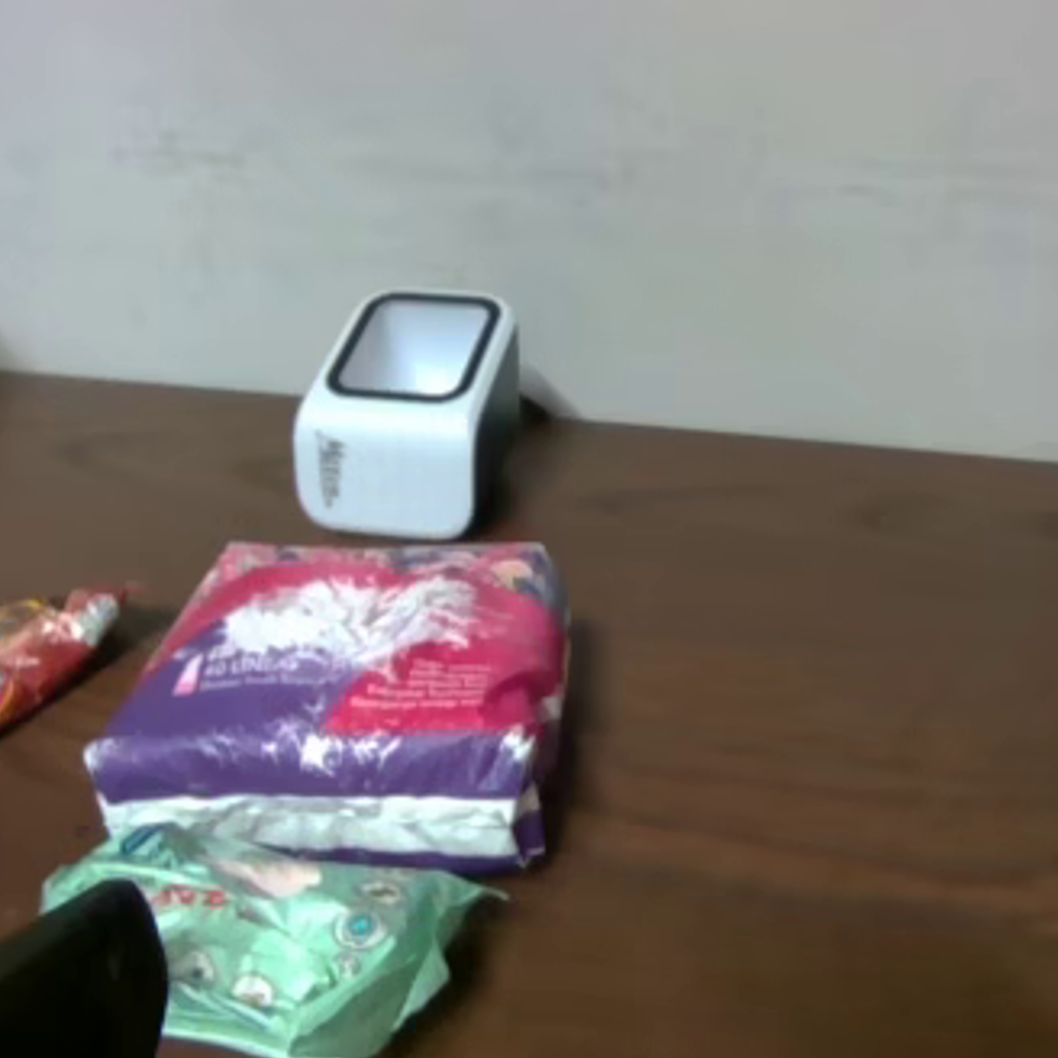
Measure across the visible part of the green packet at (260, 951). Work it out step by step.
Real size: about 4.8 cm
Endpoints: (244, 1051), (277, 853)
Size in the image = sqrt((277 - 244)^2 + (1051 - 853)^2) = 201 px
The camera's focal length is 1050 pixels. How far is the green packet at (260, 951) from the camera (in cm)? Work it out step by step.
Depth = focal length * real size / size in the image = 1050 * 4.8 / 201 = 25.1 cm
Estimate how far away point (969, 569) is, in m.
0.49
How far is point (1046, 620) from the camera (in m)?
0.46
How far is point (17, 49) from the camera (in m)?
0.59
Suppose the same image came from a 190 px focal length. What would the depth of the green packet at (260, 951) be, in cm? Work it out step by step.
Depth = focal length * real size / size in the image = 190 * 4.8 / 201 = 4.5 cm
